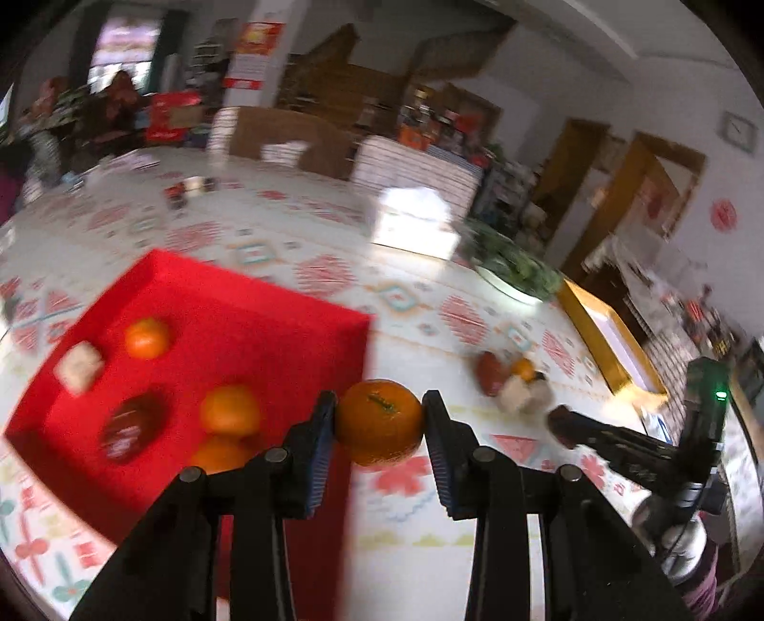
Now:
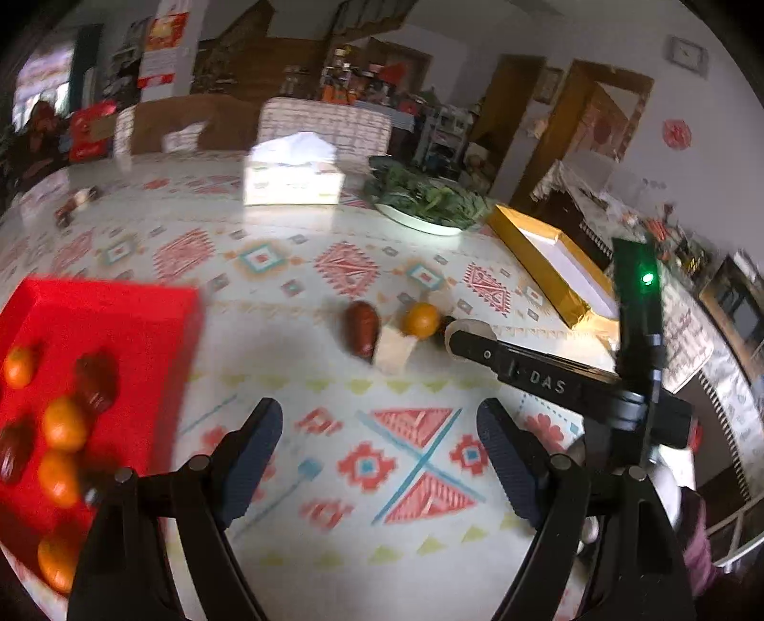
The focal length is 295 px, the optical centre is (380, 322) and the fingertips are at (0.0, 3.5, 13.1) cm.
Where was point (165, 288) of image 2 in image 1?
[340, 308]
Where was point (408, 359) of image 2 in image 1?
[520, 404]
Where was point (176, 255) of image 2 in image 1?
[319, 274]
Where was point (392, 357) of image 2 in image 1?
[509, 398]
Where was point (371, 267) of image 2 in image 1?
[479, 323]
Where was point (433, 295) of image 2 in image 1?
[525, 355]
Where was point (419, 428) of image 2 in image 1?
[520, 451]
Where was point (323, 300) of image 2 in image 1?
[452, 345]
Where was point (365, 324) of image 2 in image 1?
[494, 370]
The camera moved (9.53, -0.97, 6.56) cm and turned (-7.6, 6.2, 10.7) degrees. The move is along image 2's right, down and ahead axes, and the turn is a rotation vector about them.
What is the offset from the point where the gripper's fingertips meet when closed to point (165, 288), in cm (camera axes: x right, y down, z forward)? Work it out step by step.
Same point in image 1: (340, 308)
Lens distortion: too large to triangulate
Depth by eye ≈ 17.5 cm
Right of the camera ≈ -16.0 cm
Down from the camera ≈ -2.5 cm
Offset = (right, down, depth) − fingertips = (-16.0, -2.5, 17.5) − (0.0, 3.5, 13.1) = (-16.0, -6.0, 4.4) cm
Would the fingertips close on that exact spot? no
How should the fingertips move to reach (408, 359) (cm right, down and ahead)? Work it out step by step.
Same point in image 1: (520, 404)
Lens distortion: too large to triangulate
Depth by eye ≈ 24.2 cm
Right of the camera = (x − centre x) × depth / focal length = (408 − 380) × 24.2 / 295 = 2.3 cm
Down from the camera = (y − centre y) × depth / focal length = (359 − 322) × 24.2 / 295 = 3.0 cm
Offset = (right, down, depth) − fingertips = (2.3, 3.0, 24.2) − (0.0, 3.5, 13.1) = (2.3, -0.5, 11.1) cm
Would the fingertips close on that exact spot? no
